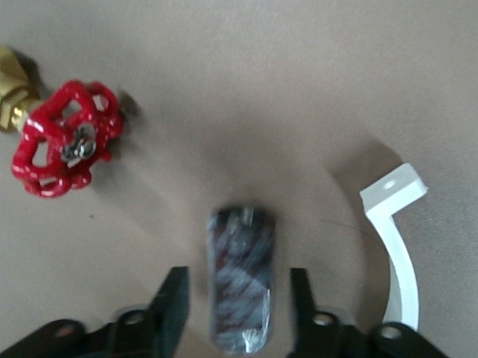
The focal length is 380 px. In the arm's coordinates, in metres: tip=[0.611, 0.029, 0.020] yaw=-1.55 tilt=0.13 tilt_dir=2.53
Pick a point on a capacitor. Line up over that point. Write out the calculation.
Capacitor: pixel (240, 276)
Spot straight below the gripper: (238, 295)
Offset right in the picture ≈ 0.001 m
Offset up in the picture ≈ 0.009 m
Picture right, in the arm's axes = (cos(yaw), sin(yaw)) = (cos(-1.55), sin(-1.55)) = (0.021, -1.000)
Picture up, in the arm's axes = (-sin(yaw), cos(yaw)) = (1.000, 0.021)
Move = offset right * picture right + offset up * picture up = 0.001 * (0.021, -1.000) + 0.009 * (1.000, 0.021) = (0.009, -0.001) m
Target = tip + move = (0.611, 0.029) + (0.009, -0.001) = (0.620, 0.028) m
Length of the move = sqrt(0.009^2 + (-0.001)^2) = 0.009 m
Lined up before the move (within 0.02 m)? 0.009 < 0.02, so yes
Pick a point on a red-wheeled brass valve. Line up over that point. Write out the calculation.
Red-wheeled brass valve: pixel (68, 138)
Spot straight below the gripper: (238, 295)
Offset right in the picture ≈ -0.059 m
Offset up in the picture ≈ 0.074 m
Picture right, in the arm's axes = (cos(yaw), sin(yaw)) = (cos(-1.55), sin(-1.55)) = (0.021, -1.000)
Picture up, in the arm's axes = (-sin(yaw), cos(yaw)) = (1.000, 0.021)
Move = offset right * picture right + offset up * picture up = -0.059 * (0.021, -1.000) + 0.074 * (1.000, 0.021) = (0.073, 0.061) m
Target = tip + move = (0.611, 0.029) + (0.073, 0.061) = (0.684, 0.090) m
Length of the move = sqrt(0.073^2 + 0.061^2) = 0.095 m
Lined up before the move (within 0.02 m)? 0.095 >= 0.02, so no
